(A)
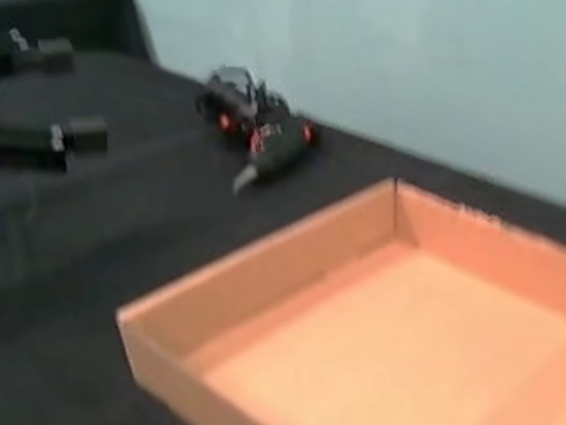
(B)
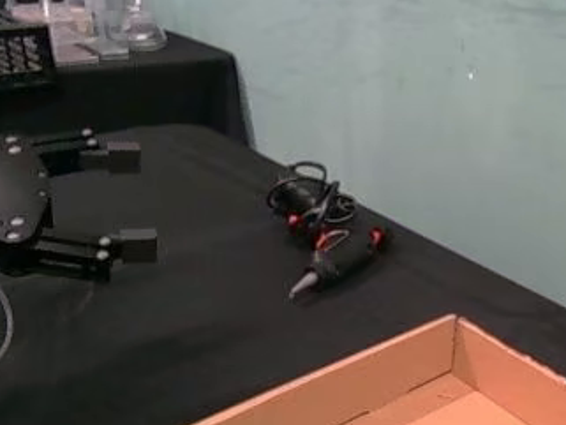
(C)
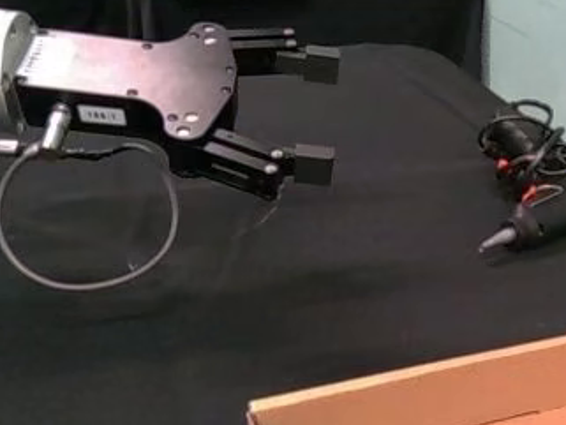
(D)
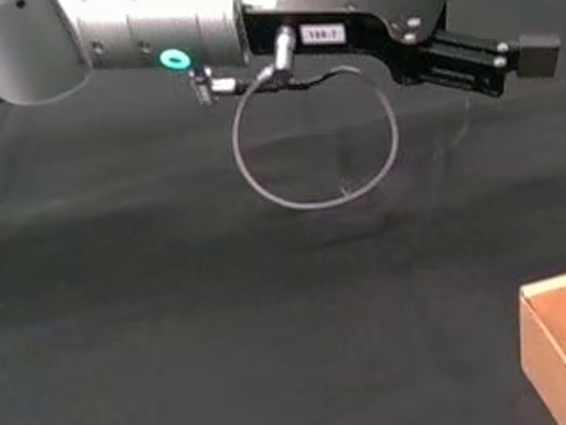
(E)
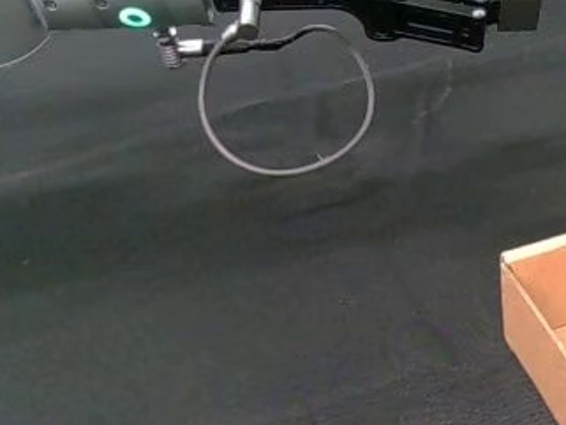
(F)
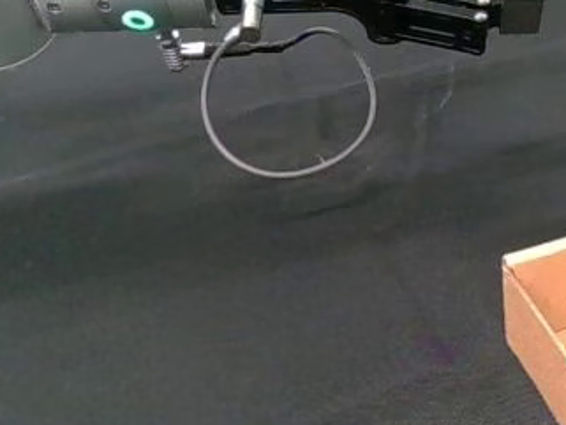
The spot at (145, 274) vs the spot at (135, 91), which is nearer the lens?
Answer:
the spot at (145, 274)
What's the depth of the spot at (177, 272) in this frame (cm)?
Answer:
34.6 centimetres
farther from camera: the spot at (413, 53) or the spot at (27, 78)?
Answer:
the spot at (27, 78)
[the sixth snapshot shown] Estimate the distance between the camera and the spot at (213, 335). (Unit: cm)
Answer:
30.1 centimetres
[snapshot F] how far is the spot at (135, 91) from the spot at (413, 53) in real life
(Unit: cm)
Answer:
20.9 centimetres
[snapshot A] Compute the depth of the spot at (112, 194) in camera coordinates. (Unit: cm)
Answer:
55.6 centimetres
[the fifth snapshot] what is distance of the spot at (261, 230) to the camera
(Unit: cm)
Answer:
35.8 centimetres
